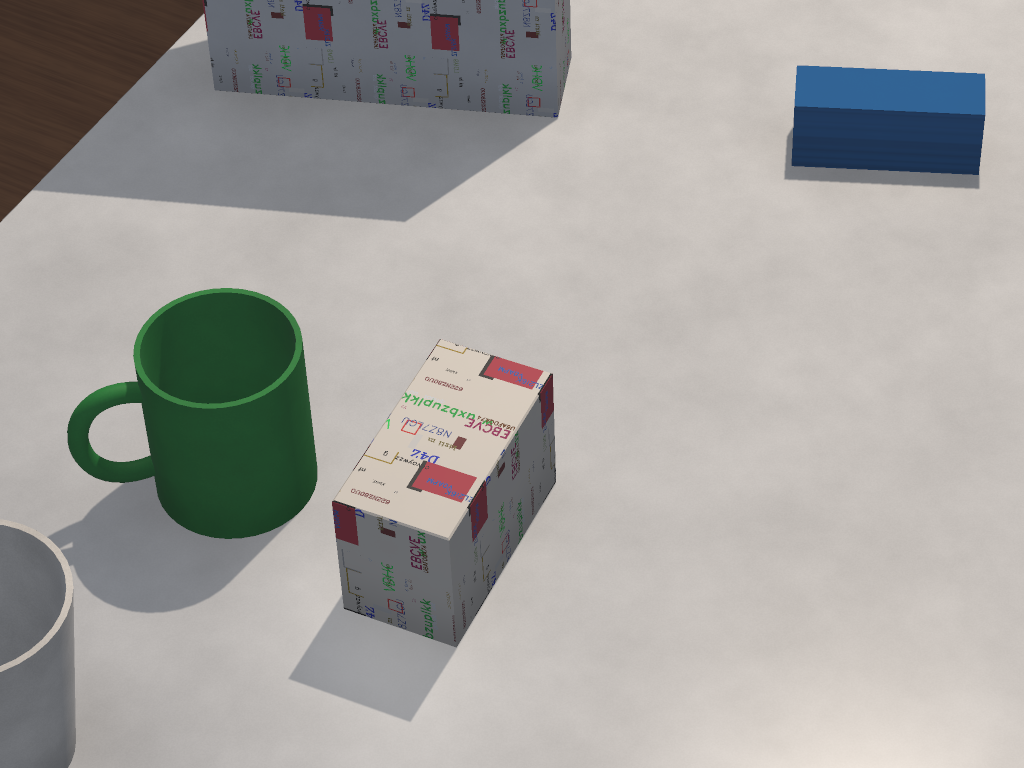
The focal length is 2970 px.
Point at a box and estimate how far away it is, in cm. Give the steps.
Pixel: (446, 492)
Edge pixels: (369, 616), (520, 364)
Size in pixels = √((520 − 369)² + (616 − 364)²) = 294 px
Real size ≈ 13.5 cm
Distance from the camera = focal length × real size ÷ size in pixels = 2970 × 13.5 ÷ 294 = 136.4 cm
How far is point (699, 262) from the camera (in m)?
1.520
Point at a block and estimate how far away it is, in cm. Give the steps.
Pixel: (888, 119)
Edge pixels: (794, 115), (983, 124)
Size in pixels = √((983 − 794)² + (124 − 115)²) = 189 px
Real size ≈ 9.7 cm
Distance from the camera = focal length × real size ÷ size in pixels = 2970 × 9.7 ÷ 189 = 152.4 cm
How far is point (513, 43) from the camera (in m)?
1.567
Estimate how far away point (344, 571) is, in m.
1.346
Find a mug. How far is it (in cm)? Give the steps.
Pixel: (217, 445)
Edge pixels: (162, 506), (277, 302)
Size in pixels = √((277 − 162)² + (506 − 302)²) = 234 px
Real size ≈ 11.3 cm
Distance from the camera = focal length × real size ÷ size in pixels = 2970 × 11.3 ÷ 234 = 143.4 cm
